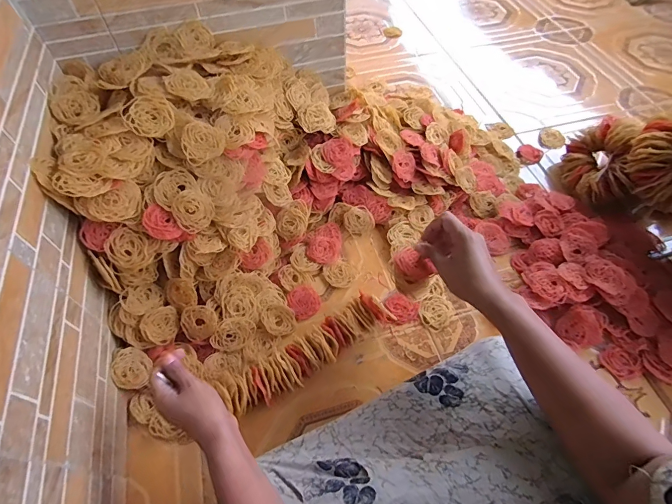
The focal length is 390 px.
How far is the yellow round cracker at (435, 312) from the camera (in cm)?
67.8
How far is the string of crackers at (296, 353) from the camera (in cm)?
61.8
